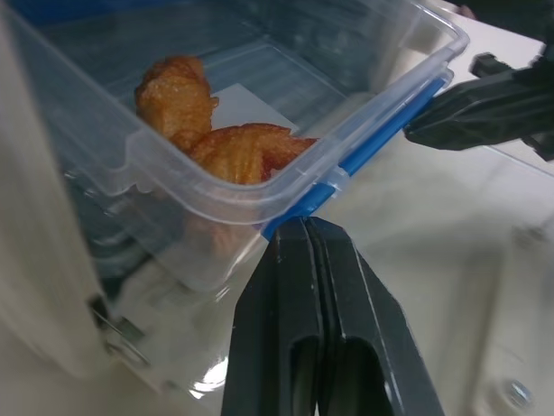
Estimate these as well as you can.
### Quick one: depth of the spot at pixel 471,194? Answer in a sentence.
The camera sees the spot at pixel 471,194 at a depth of 0.230 meters.

### how far is the spot at pixel 300,287 from the spot at pixel 551,130 in real life
Answer in a sentence.
A string stretched from the spot at pixel 551,130 to the spot at pixel 300,287 would measure 0.170 meters.

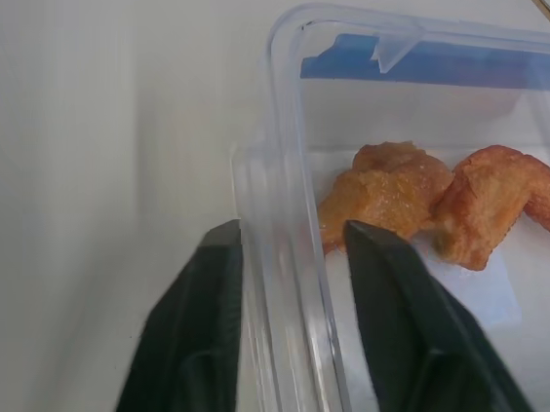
### Quick one: depth of the spot at pixel 539,142? Answer in a sentence.
The camera sees the spot at pixel 539,142 at a depth of 0.195 meters.

### how far is the spot at pixel 136,144 from the spot at pixel 52,228 in real life
Answer in a sentence.
A string stretched from the spot at pixel 52,228 to the spot at pixel 136,144 would measure 0.039 meters.

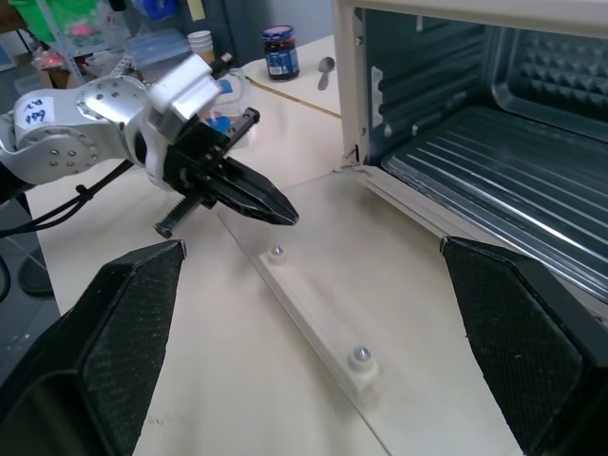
### Quick one: depth of the spot at pixel 104,228? Answer in a sentence.
The camera sees the spot at pixel 104,228 at a depth of 0.394 meters.

### how far is the spot at pixel 427,72 from the spot at pixel 434,389 in real life
Answer in a sentence.
A string stretched from the spot at pixel 434,389 to the spot at pixel 427,72 would measure 0.264 meters.

